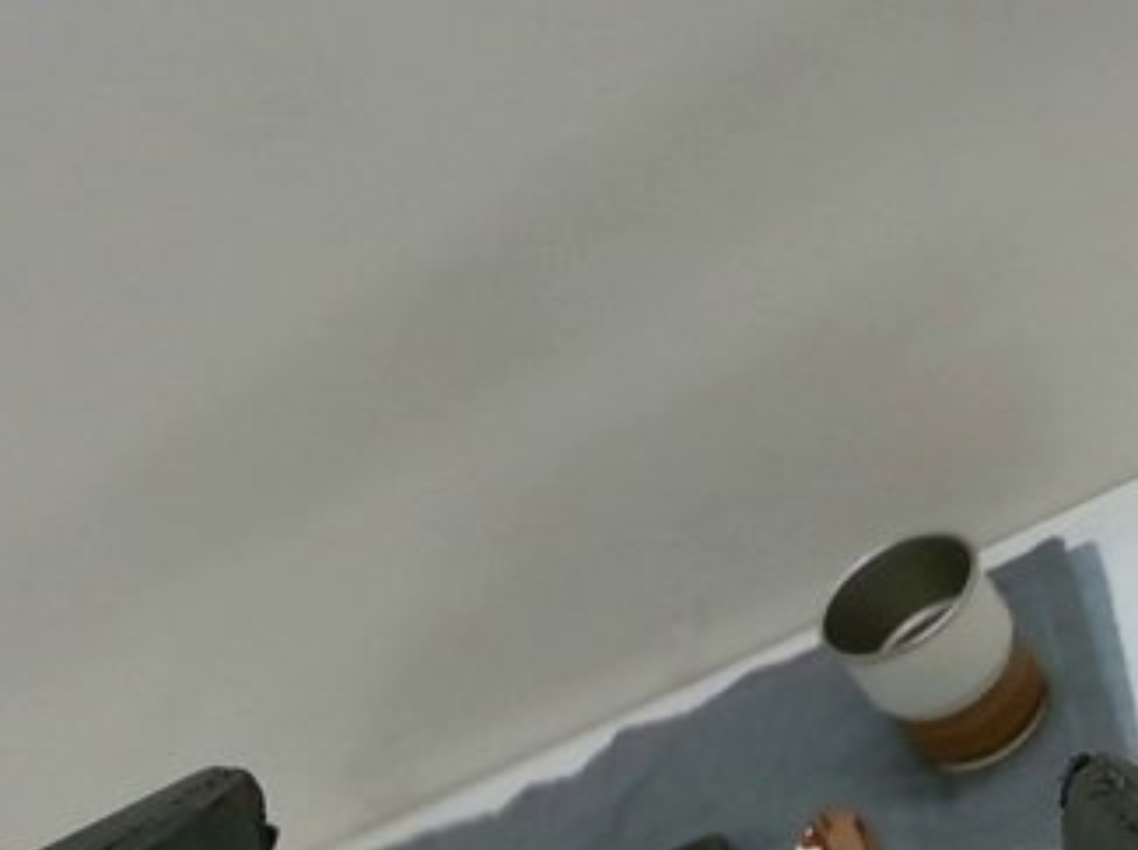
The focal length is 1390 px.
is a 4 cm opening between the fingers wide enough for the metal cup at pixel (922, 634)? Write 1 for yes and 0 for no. 0
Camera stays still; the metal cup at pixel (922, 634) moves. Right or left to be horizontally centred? left
